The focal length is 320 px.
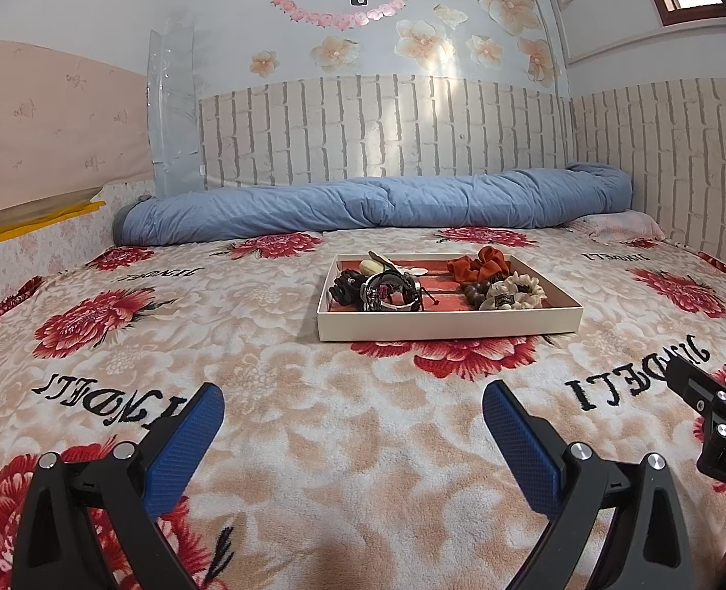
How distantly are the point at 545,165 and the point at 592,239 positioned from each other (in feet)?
2.225

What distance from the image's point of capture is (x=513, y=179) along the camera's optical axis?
98.6cm

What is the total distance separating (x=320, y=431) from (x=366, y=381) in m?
0.072

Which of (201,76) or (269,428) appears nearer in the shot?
(269,428)

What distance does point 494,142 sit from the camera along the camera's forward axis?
1.247 metres

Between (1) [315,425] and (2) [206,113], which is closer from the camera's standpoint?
(1) [315,425]

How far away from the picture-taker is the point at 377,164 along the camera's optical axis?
1283 mm

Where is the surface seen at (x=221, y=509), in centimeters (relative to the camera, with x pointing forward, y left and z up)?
(14.5, 8.5, -13.1)

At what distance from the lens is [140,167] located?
3.385 feet

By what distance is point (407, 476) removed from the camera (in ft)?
0.580

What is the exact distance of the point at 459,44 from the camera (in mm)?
1064

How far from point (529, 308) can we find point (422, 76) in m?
1.257

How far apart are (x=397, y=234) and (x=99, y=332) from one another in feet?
2.464

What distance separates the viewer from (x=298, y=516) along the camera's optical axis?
147 millimetres

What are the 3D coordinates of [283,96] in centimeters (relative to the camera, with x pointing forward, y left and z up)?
(114.6, 33.8, 86.5)

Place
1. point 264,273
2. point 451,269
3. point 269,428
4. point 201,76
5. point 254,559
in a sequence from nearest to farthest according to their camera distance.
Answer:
1. point 254,559
2. point 269,428
3. point 451,269
4. point 264,273
5. point 201,76

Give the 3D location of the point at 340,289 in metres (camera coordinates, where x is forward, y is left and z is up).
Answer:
(0.392, 0.028, 0.007)

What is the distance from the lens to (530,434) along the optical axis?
0.232ft

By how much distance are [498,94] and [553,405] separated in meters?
1.466

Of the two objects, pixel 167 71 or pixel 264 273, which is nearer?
pixel 264 273

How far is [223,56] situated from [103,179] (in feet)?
2.543

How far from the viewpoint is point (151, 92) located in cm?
99.2

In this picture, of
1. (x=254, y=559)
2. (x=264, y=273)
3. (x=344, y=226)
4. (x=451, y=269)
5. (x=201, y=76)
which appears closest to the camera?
(x=254, y=559)
